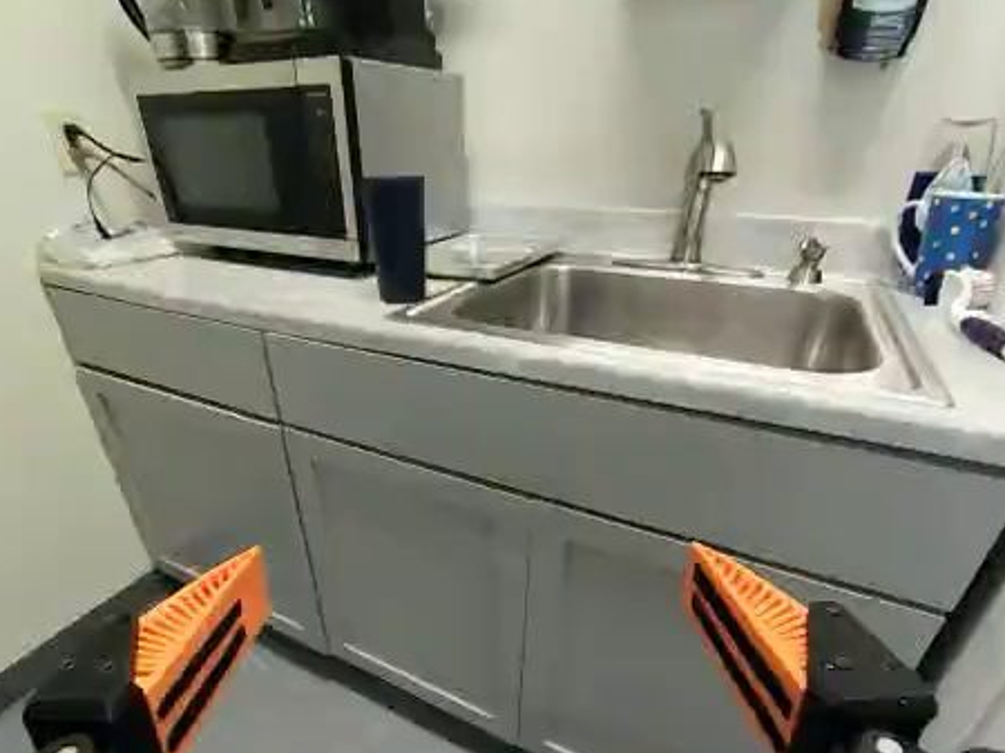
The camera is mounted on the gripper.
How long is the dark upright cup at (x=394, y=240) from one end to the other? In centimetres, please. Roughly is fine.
I'd guess 16 cm.

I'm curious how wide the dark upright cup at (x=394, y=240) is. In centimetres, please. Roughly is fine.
7 cm wide.

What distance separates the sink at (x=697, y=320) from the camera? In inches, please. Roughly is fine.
About 34 in.

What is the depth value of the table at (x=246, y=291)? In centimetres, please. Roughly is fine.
The depth is 82 cm.

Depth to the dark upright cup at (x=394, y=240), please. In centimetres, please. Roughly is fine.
The dark upright cup at (x=394, y=240) sits about 69 cm away.

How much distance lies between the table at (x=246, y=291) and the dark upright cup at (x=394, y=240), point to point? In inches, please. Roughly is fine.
About 11 in, straight-line.

